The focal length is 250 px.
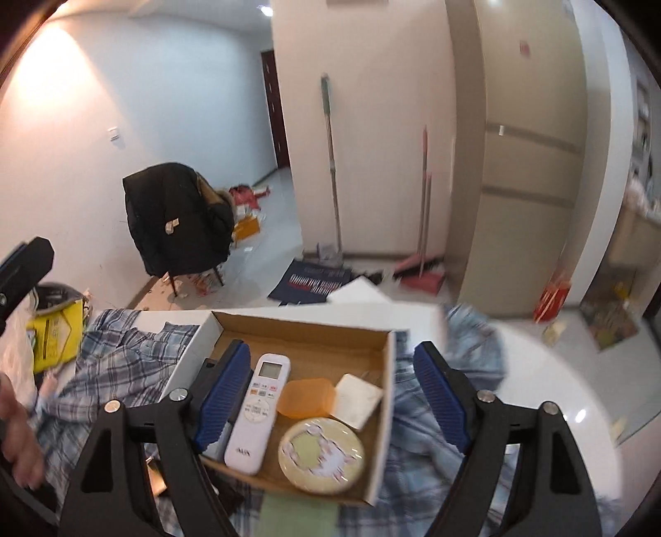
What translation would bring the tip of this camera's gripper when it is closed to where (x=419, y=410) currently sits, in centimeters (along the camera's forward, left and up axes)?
(8.9, -8.9, -9.8)

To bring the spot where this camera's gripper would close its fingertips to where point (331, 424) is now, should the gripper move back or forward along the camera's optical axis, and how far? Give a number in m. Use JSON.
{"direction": "forward", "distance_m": 0.063}

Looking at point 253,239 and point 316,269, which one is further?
point 253,239

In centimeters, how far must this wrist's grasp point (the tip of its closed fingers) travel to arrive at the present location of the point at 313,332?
17.0

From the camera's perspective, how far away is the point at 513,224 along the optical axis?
854 mm

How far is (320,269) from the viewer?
65.04 inches

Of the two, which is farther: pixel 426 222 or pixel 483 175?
pixel 426 222

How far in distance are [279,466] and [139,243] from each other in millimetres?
1481

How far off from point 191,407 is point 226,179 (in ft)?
10.35

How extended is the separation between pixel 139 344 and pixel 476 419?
451 millimetres

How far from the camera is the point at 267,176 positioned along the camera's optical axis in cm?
376.1

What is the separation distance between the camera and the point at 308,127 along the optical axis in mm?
1243

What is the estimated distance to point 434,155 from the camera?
119.4 centimetres

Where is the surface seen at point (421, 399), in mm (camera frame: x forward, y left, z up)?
(229, -95, -128)

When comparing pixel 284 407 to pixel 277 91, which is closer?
pixel 284 407

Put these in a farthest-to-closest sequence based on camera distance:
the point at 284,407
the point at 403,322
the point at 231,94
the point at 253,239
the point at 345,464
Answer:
1. the point at 231,94
2. the point at 253,239
3. the point at 403,322
4. the point at 284,407
5. the point at 345,464

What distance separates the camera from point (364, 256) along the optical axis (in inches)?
66.01

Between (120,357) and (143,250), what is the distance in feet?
3.97

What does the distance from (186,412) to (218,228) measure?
1373 mm

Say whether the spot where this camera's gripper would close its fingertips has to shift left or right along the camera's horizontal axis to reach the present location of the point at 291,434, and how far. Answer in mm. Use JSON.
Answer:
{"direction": "left", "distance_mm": 34}

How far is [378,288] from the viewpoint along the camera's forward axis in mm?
1459

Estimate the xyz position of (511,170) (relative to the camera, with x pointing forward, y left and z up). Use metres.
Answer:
(0.728, -0.698, 0.406)

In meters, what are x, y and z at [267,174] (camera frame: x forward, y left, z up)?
(3.726, 0.985, 1.610)

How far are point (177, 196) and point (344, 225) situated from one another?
3.314ft

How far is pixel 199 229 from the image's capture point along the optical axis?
4.027ft

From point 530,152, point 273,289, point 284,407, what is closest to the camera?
point 284,407

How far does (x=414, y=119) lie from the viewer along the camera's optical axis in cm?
109.9
